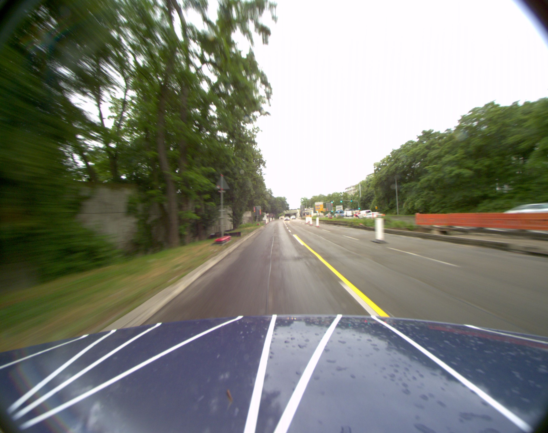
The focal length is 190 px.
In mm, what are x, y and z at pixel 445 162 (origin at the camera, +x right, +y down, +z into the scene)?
(25006, -8249, 28180)

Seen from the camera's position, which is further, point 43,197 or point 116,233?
point 116,233

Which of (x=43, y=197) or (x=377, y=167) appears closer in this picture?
(x=43, y=197)

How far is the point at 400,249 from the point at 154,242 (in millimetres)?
15499

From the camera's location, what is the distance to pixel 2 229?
455 centimetres

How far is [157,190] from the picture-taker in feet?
44.6

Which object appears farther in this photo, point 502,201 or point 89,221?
point 502,201

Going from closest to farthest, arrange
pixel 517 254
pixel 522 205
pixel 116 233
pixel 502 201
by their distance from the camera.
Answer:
pixel 517 254
pixel 116 233
pixel 522 205
pixel 502 201

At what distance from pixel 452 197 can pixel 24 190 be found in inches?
1828

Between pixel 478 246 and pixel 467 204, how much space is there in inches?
1188

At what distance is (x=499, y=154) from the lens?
94.0ft

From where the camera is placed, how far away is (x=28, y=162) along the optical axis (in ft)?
12.2

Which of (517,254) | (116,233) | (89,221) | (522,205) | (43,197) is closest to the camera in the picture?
(43,197)

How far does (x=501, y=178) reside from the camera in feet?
86.5

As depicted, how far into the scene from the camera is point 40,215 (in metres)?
5.52

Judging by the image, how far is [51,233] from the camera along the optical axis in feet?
19.6

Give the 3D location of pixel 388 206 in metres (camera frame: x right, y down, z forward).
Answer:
(31.50, -3.42, 53.26)

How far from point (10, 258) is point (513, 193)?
4125 centimetres

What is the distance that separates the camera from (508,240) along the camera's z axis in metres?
10.6

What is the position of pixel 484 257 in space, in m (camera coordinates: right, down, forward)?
(7.17, 1.34, 6.60)

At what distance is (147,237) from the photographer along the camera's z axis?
13.6m

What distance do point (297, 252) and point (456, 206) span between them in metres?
37.6

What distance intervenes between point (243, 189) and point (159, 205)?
1229 cm
